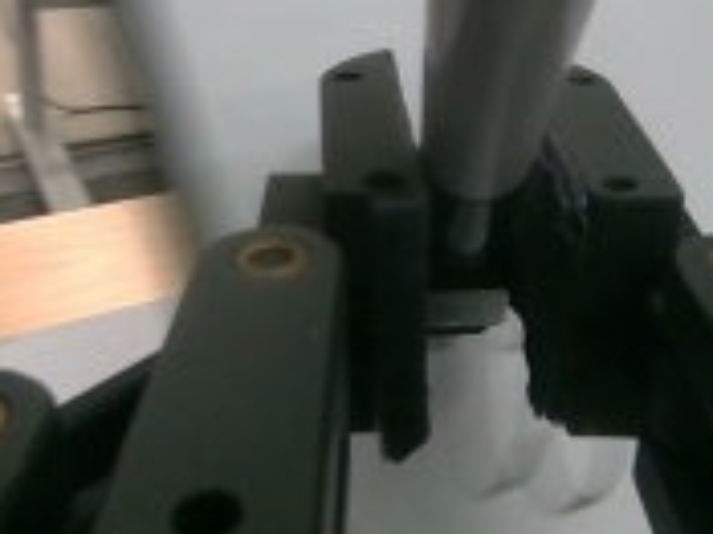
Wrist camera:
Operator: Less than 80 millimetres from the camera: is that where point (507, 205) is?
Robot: No.
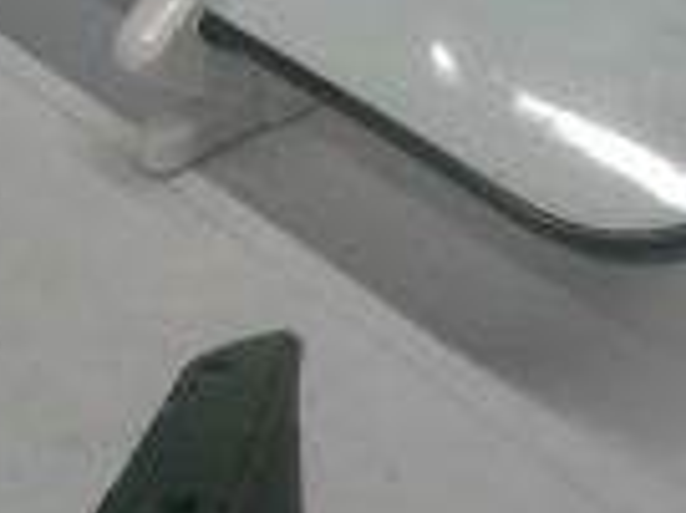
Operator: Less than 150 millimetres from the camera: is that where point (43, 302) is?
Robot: No.
